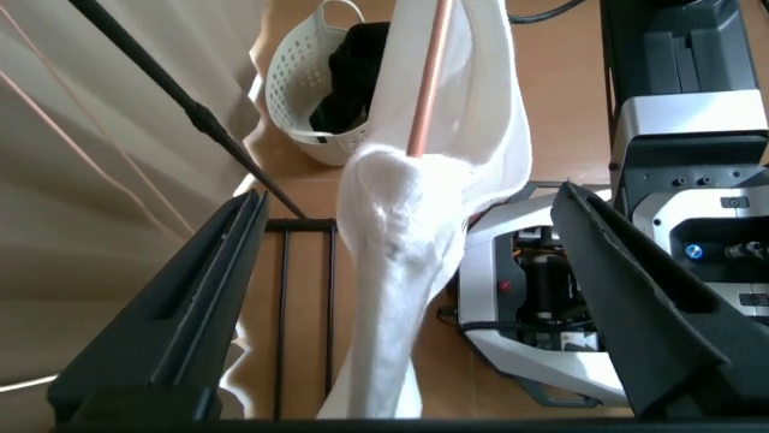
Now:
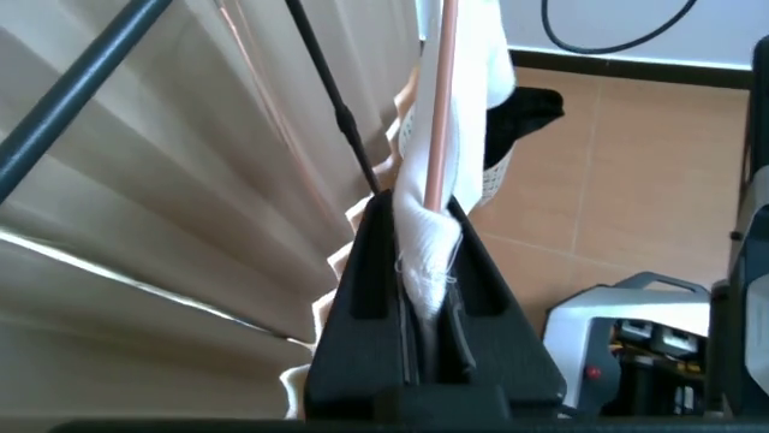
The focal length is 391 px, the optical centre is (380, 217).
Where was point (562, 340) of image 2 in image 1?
[475, 265]
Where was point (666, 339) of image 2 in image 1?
[553, 235]
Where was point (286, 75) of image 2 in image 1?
[102, 66]
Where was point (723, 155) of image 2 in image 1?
[566, 55]
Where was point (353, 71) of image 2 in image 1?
[189, 38]
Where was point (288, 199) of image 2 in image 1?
[160, 208]
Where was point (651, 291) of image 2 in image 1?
[536, 199]
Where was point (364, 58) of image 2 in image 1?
[198, 18]
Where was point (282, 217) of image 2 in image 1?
[159, 230]
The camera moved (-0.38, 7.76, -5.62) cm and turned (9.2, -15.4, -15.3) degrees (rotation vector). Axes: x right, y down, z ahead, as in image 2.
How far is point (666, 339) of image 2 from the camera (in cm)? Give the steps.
Same point in image 1: (553, 235)
Lens distortion: small
Without the rotation = (553, 235) rotated by (-9.2, 15.4, 15.3) degrees = (684, 379)
Shift in y = 379 - 339 = 40 px
Pixels from centre = 379 - 217 = 162 px
Depth = (focal length * move down - pixels from centre * move ahead) / shift = (391 * 7.76 - 162 * (-5.62)) / 40 = (3034.16 - (-910.44)) / 40 = 3944.6 / 40 = 98.6 cm
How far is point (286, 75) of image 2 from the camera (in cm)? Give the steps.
Same point in image 1: (102, 66)
Lens distortion: small
Without the rotation = (102, 66) rotated by (-9.2, 15.4, 15.3) degrees = (278, 104)
Shift in y = 104 - 75 = 29 px
Pixels from centre = 104 - 217 = -113 px
Depth = (focal length * move down - pixels from centre * move ahead) / shift = (391 * 7.76 - (-113) * (-5.62)) / 29 = (3034.16 - 635.06) / 29 = 2399.1 / 29 = 82.7 cm
